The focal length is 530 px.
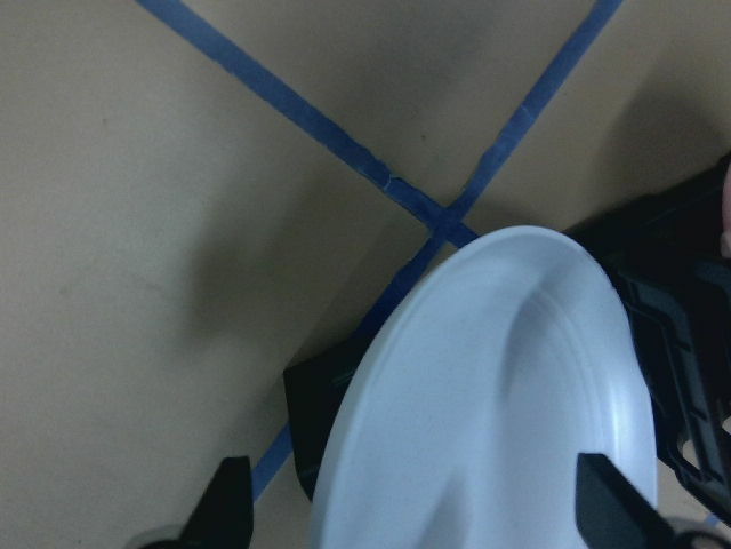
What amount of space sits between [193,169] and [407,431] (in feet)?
0.40

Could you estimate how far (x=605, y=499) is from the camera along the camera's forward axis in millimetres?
126

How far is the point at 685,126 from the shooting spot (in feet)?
0.78

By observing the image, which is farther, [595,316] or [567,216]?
[567,216]

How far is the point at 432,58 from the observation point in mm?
208

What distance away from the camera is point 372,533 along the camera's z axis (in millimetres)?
167

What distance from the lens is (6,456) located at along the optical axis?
0.21 m

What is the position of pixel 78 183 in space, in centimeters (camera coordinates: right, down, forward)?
(-10.5, -3.4, 19.2)

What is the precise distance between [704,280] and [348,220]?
5.14 inches

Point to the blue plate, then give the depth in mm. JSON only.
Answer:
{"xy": [503, 400], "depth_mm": 211}

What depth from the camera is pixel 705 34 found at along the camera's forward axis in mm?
230

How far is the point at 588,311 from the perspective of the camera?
0.678 ft

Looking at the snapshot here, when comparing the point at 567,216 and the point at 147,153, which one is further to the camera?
the point at 567,216

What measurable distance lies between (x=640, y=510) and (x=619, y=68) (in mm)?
185

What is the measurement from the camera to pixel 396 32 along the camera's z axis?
0.20 m

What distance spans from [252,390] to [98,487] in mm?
75

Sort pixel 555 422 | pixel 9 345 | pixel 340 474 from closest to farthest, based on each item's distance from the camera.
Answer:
pixel 340 474 < pixel 9 345 < pixel 555 422

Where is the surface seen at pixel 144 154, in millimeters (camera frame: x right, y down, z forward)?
(-82, -45, 194)
